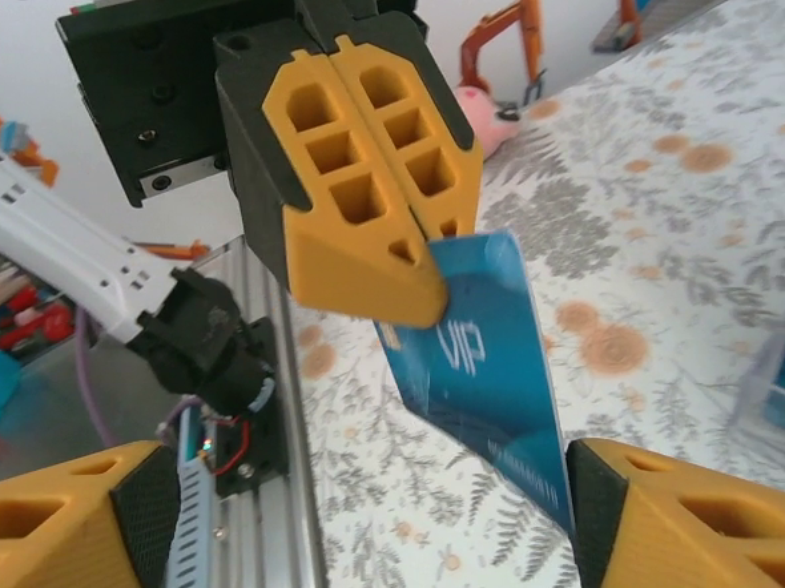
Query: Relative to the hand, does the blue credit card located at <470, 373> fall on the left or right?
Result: right
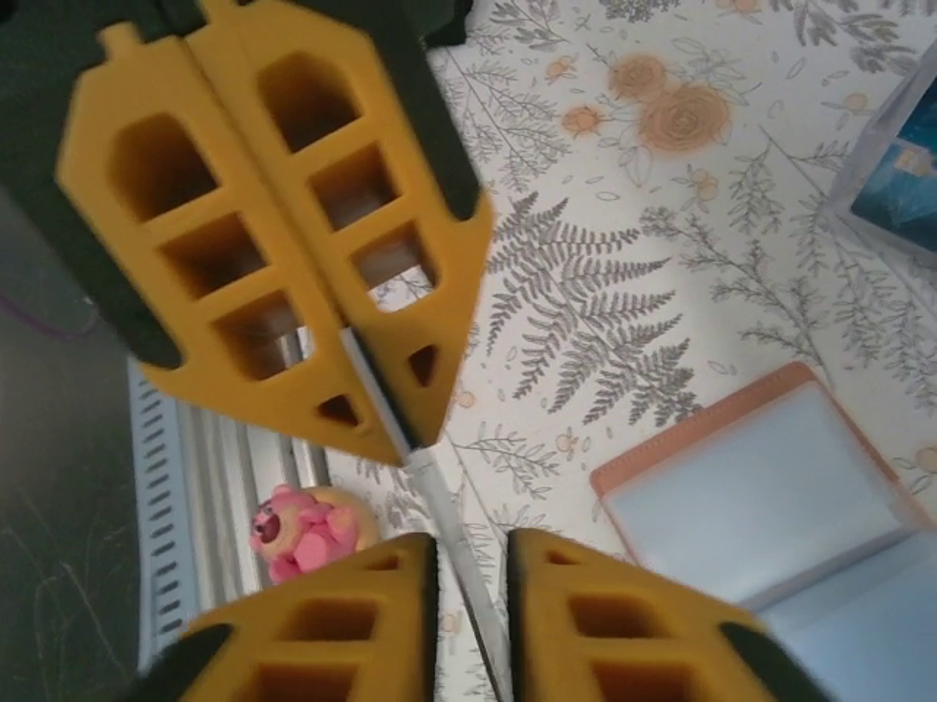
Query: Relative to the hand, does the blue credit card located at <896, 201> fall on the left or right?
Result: right
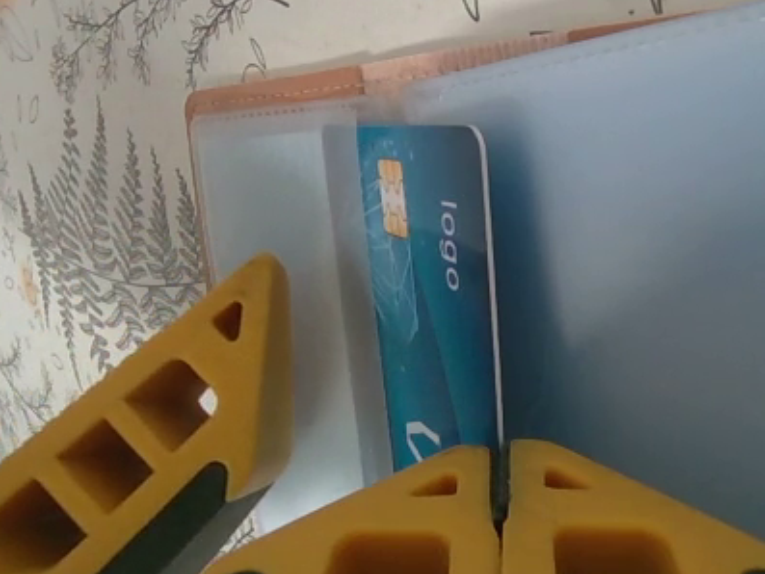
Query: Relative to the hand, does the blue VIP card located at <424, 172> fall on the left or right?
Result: left
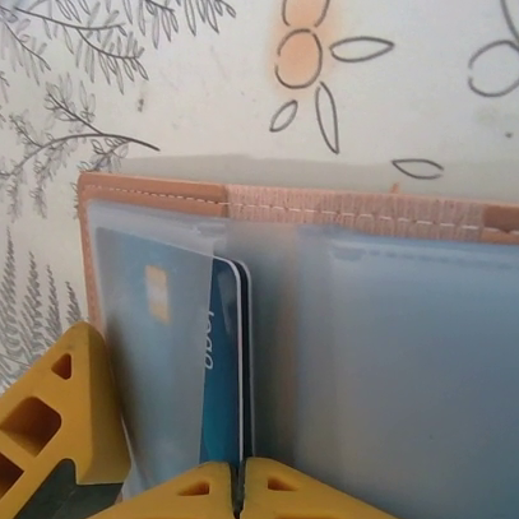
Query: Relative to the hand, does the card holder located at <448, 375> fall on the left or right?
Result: right
